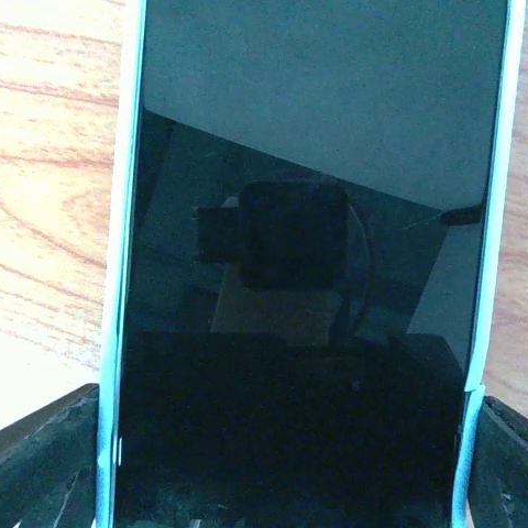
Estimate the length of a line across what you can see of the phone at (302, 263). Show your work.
Actual size ≈ 8.3 cm
Edges: (109, 250), (495, 276)
Size in pixels = √((495 − 109)² + (276 − 250)²) = 387 px
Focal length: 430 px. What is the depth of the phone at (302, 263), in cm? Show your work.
Distance from the camera = focal length × actual size ÷ size in pixels = 430 × 8.3 ÷ 387 = 9.2 cm
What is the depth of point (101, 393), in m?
0.090
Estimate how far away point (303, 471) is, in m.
0.091
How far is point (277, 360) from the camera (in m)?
0.091
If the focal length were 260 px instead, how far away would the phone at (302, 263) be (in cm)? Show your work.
Distance from the camera = focal length × actual size ÷ size in pixels = 260 × 8.3 ÷ 387 = 5.6 cm
